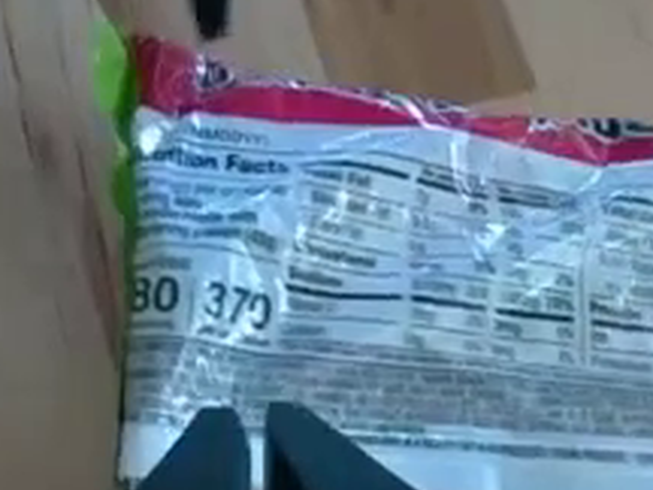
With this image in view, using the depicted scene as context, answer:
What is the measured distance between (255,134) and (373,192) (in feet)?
0.071

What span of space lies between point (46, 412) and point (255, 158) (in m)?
0.059

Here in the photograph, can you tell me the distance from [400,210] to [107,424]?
0.064 m

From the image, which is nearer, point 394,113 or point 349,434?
point 349,434

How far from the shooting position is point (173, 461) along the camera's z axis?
0.283 ft

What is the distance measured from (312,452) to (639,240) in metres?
0.103

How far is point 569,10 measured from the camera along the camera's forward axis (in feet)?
0.738

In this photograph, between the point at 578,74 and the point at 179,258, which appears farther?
the point at 578,74

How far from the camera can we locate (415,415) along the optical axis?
0.156 m

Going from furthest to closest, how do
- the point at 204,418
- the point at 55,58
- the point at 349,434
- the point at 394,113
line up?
the point at 55,58
the point at 394,113
the point at 349,434
the point at 204,418

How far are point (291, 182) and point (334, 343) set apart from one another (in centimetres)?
2.7

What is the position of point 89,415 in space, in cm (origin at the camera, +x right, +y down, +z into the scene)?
(-4.3, 3.1, 17.3)

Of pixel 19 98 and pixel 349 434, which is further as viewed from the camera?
pixel 19 98

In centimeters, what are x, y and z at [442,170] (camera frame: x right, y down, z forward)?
(1.9, -1.2, 17.1)

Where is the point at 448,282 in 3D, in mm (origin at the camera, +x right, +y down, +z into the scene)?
(19, 6, 165)

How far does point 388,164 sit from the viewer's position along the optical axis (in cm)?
16.8

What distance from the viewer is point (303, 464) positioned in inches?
3.44

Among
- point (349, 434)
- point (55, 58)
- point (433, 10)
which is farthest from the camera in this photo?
point (433, 10)

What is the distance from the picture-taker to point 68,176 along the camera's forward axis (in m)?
0.186

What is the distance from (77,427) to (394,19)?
108mm

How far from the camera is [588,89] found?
220 mm

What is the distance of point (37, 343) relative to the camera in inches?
6.88

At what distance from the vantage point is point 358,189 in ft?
0.543
